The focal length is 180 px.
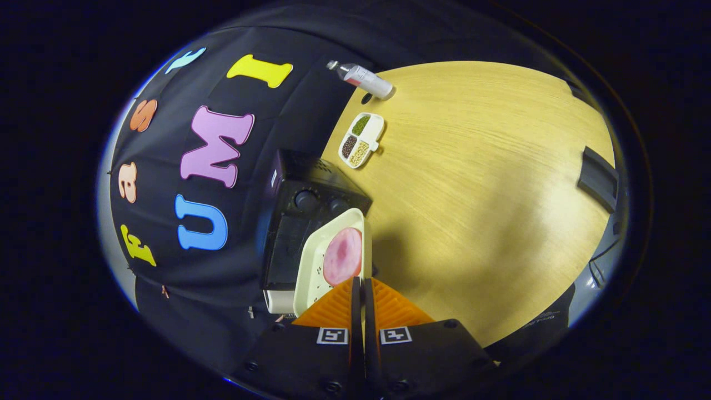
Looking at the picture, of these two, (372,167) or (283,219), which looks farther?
(372,167)

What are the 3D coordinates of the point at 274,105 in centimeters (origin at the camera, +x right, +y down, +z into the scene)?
(-36.4, -49.4, 59.0)

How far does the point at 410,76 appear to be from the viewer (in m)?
0.333

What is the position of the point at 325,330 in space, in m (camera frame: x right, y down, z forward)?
(-0.016, 0.066, 0.065)

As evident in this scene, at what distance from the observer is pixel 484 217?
196 mm

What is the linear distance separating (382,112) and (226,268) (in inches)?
41.88

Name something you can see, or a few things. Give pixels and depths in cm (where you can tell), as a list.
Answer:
- wooden table (489, 194): 19.3 cm
- dark glass door (283, 250)

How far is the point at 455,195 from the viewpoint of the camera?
0.235 meters

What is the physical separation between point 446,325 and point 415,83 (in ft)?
1.586

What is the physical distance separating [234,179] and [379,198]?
661 millimetres

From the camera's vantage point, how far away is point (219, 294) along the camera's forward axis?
649 millimetres

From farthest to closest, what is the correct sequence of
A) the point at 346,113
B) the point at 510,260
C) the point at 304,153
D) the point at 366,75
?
1. the point at 346,113
2. the point at 304,153
3. the point at 366,75
4. the point at 510,260

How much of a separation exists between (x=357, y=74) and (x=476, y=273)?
499 mm

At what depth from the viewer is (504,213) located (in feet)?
0.566

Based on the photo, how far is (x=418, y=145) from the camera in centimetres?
30.3

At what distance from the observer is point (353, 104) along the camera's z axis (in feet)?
1.793

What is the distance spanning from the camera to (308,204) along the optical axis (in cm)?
28.8

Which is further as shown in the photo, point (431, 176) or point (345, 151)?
point (345, 151)
